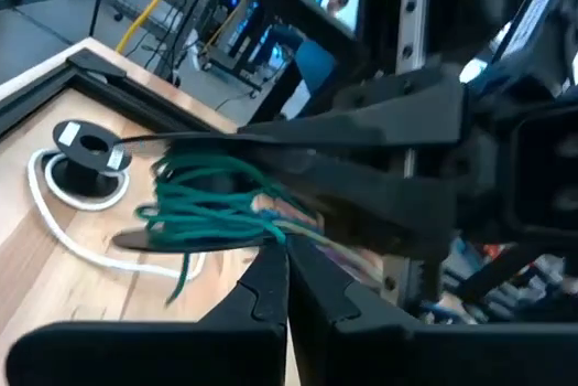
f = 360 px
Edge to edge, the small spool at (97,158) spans 5.5 centimeters.
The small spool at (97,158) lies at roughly 29.7 centimeters from the camera.
